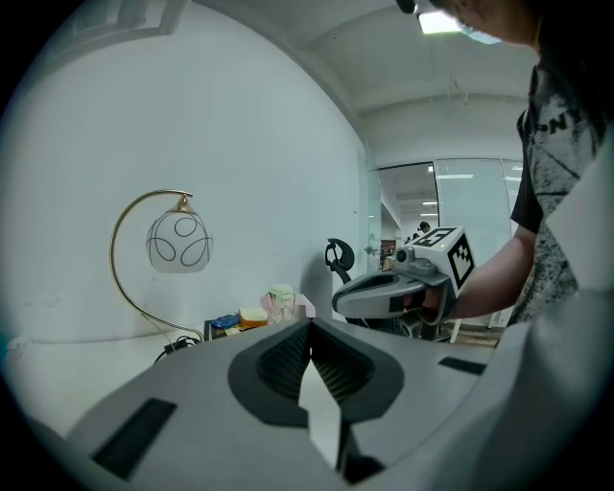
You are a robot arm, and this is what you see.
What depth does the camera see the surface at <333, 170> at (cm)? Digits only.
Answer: 106.0
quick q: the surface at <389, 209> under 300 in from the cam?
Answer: yes
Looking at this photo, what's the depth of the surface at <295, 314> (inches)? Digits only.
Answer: 14.8
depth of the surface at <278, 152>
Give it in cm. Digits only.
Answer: 65.0
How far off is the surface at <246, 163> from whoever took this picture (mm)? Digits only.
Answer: 527
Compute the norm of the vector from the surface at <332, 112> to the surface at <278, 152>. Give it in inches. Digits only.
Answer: 36.5
